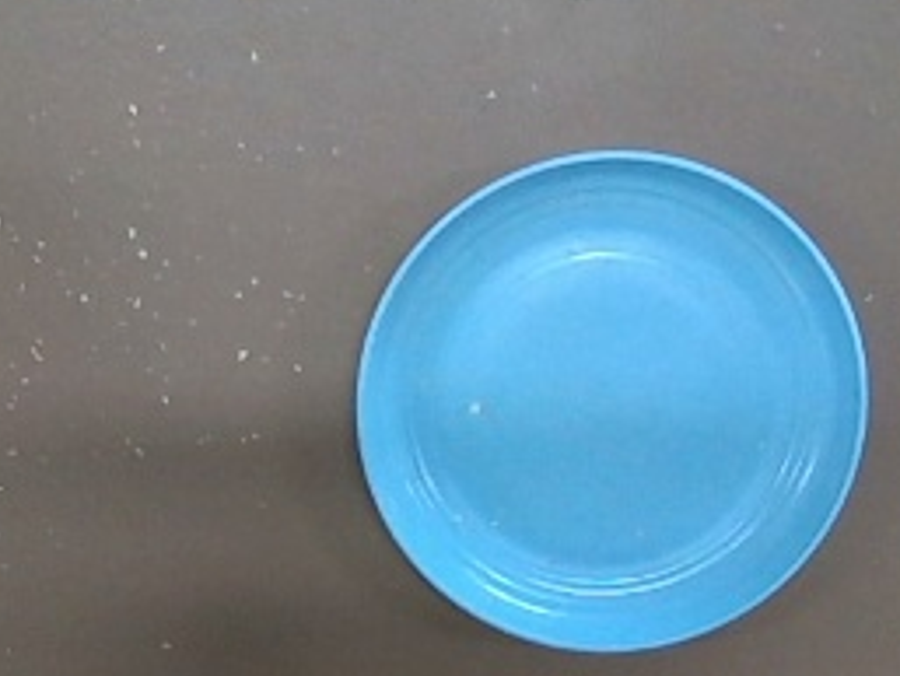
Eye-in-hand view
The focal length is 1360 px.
| width of the blue plate | 19.8 cm |
| the blue plate distance from viewpoint | 54.2 cm |
